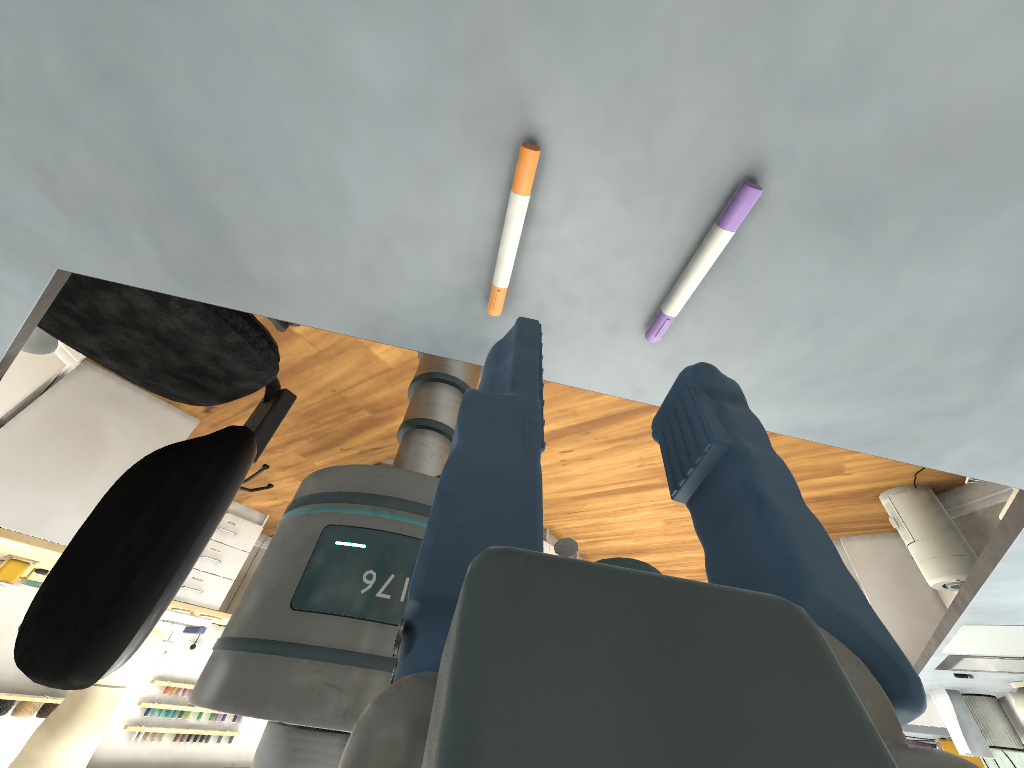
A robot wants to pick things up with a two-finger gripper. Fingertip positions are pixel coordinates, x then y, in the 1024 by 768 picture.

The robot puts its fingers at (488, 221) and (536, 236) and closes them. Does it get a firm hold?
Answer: Yes

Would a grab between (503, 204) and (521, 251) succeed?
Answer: No

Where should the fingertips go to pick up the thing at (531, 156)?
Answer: [[488, 234], [531, 245]]

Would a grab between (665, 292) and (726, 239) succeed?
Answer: No

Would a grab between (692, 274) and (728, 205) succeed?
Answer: No

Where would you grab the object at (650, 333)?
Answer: [[671, 265], [711, 276]]

